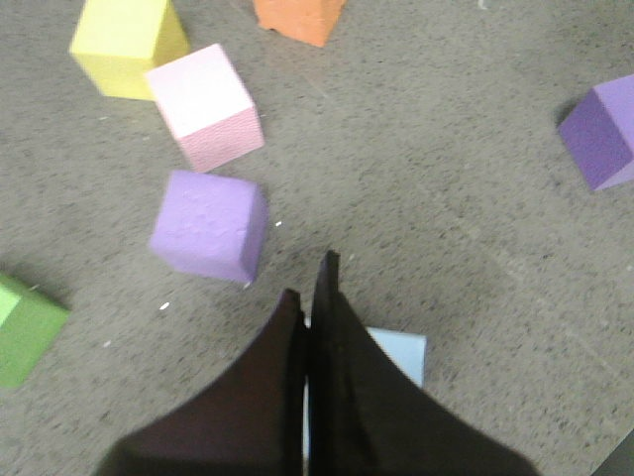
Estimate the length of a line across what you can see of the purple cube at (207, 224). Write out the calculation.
Real size ≈ 7.6 cm
Edge pixels: (158, 216), (264, 235)
Size in the image = √((264 − 158)² + (235 − 216)²) = 108 px
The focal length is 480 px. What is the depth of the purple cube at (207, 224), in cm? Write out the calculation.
Depth = focal length × real size ÷ size in the image = 480 × 7.6 ÷ 108 = 33.8 cm
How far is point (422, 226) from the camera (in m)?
0.37
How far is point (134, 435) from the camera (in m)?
0.06
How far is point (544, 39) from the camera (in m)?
0.43
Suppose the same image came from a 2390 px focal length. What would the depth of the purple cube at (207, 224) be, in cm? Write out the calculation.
Depth = focal length × real size ÷ size in the image = 2390 × 7.6 ÷ 108 = 168.2 cm
